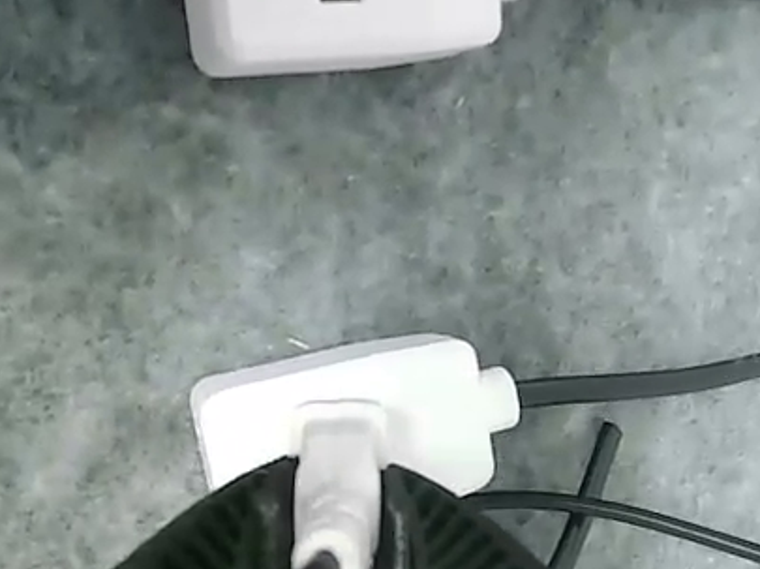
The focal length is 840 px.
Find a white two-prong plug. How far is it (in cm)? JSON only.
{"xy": [338, 453], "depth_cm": 12.1}
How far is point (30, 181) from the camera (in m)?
0.132
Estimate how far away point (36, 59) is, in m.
0.130
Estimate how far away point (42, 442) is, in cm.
14.0
